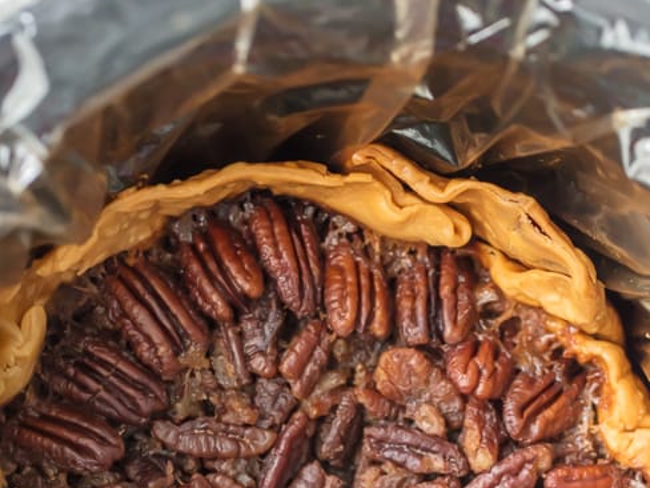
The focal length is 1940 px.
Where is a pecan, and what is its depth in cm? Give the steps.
Position in the image: (213, 439)
Edges: (153, 434), (272, 444)
Apparent size = √((272 − 153)² + (444 − 434)²) = 119 px
True size ≈ 3.1 cm
Depth = focal length × true size ÷ apparent size = 1940 × 3.1 ÷ 119 = 50.5 cm
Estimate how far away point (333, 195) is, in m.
0.497
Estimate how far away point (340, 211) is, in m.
0.504
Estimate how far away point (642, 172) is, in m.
0.449
